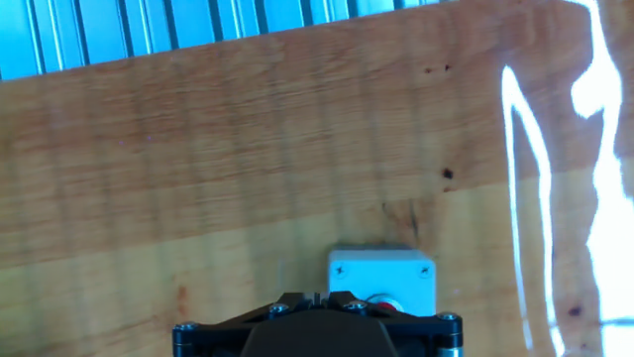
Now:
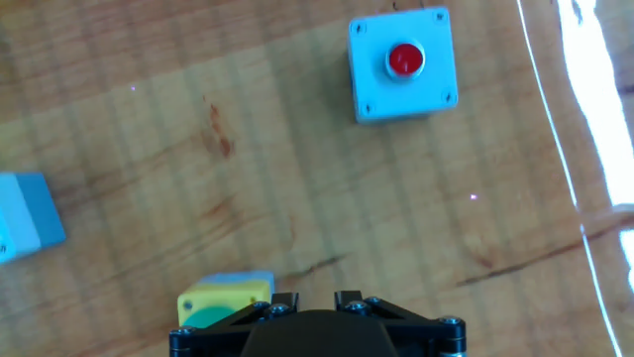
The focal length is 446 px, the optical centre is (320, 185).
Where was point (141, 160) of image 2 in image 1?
[97, 334]
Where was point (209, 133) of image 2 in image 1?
[173, 314]
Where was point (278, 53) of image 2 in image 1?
[259, 239]
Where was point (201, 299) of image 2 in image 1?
out of view
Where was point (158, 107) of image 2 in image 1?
[124, 280]
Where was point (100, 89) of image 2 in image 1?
[65, 254]
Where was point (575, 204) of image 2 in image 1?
out of view
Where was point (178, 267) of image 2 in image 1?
out of view
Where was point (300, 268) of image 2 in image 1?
out of view
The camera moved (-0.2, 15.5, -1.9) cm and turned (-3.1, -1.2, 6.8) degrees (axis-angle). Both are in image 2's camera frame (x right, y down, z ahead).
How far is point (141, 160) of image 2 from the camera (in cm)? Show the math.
Same point in image 1: (97, 334)
Lens distortion: small
Corrected for the turn = (97, 334) rotated by (3.1, 1.2, -6.8) degrees = (130, 330)
Shift in y = 330 - 160 = 170 px
Pixels from centre = 330 - 185 = 145 px
Depth = (focal length * move down - pixels from centre * move ahead) / shift = (446 * 15.5 - 145 * (-1.9)) / 170 = (6913 - (-275.5)) / 170 = 7188.5 / 170 = 42.3 cm
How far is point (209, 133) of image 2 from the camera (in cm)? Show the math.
Same point in image 1: (173, 314)
Lens distortion: small
Corrected for the turn = (173, 314) rotated by (3.1, 1.2, -6.8) degrees = (200, 303)
Shift in y = 303 - 133 = 170 px
Pixels from centre = 303 - 185 = 118 px
Depth = (focal length * move down - pixels from centre * move ahead) / shift = (446 * 15.5 - 118 * (-1.9)) / 170 = (6913 - (-224.2)) / 170 = 7137.2 / 170 = 42.0 cm
